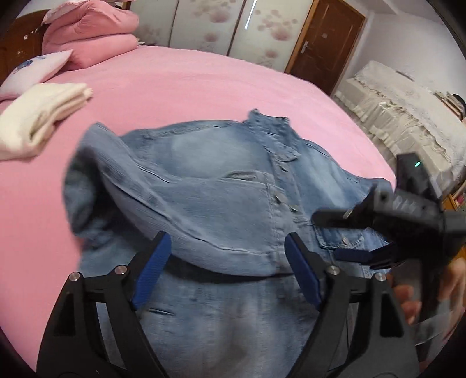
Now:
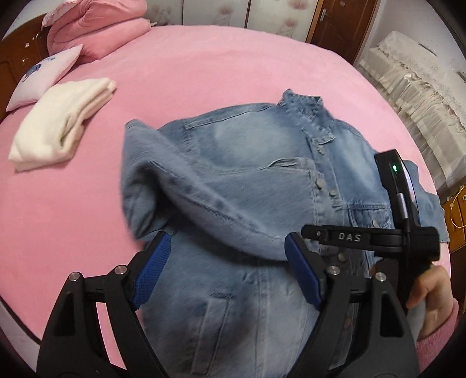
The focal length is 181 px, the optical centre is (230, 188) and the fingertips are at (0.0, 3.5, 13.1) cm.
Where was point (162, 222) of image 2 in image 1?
[102, 223]
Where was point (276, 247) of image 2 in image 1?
[224, 258]
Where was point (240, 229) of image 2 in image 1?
[181, 236]
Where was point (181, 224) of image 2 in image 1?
[120, 227]
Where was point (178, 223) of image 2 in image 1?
[117, 226]
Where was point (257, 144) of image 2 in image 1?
[215, 157]
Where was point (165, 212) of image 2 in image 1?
[105, 213]
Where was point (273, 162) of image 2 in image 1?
[228, 174]
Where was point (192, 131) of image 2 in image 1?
[150, 141]
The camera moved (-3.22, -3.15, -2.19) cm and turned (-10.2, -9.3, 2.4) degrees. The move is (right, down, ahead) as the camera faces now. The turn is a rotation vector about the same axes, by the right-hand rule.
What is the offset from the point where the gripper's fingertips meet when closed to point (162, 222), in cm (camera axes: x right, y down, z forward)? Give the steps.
Match in image 1: (102, 223)
Lens distortion: too large to triangulate
Depth by eye ≈ 24.0 cm
Right of the camera ≈ -9.7 cm
Down from the camera ≈ 4.9 cm
From the fingertips = (right, down, depth) - fingertips = (-9.7, 4.9, 24.0) - (0.0, 3.5, 13.1) = (-9.7, 1.4, 10.9) cm
Between the fingers? no
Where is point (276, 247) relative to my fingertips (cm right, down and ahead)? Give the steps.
Match in image 1: (224, 258)
Lens distortion: small
Corrected for the turn = (224, 258) rotated by (10.2, 9.3, -2.4) degrees = (255, 223)
Shift in y = 223 - 247 = -24 px
Pixels from centre = 223 - 188 = 35 px
Depth = (focal length * move down - pixels from centre * move ahead) / shift = (181 * (-3.15) - 35 * (-2.19)) / (-24) = (-570.15 - (-76.65)) / (-24) = -493.5 / (-24) = 20.6 cm
Right of the camera ≈ 5.6 cm
Down from the camera ≈ 7.2 cm
From the fingertips = (right, down, depth) - fingertips = (5.6, 7.2, 20.6) - (0.0, 3.5, 13.1) = (5.6, 3.7, 7.5) cm
Between the fingers? no
